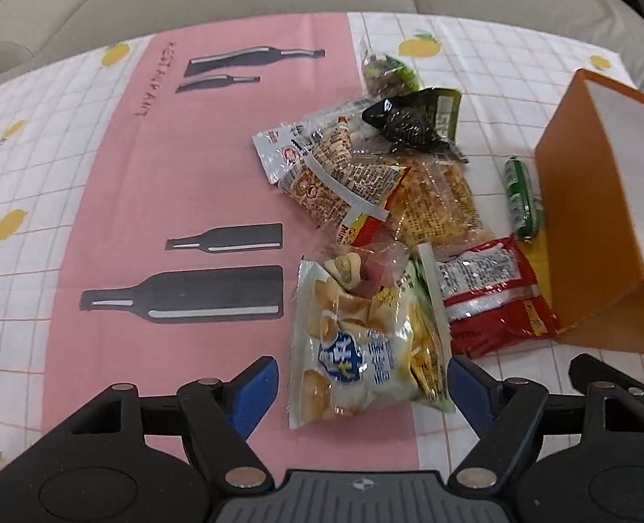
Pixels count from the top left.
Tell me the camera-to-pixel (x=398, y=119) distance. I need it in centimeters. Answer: 31.9
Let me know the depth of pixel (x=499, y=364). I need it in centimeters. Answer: 26.3
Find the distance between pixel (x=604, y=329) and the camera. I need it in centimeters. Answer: 23.0
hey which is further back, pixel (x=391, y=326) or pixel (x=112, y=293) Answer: pixel (x=112, y=293)
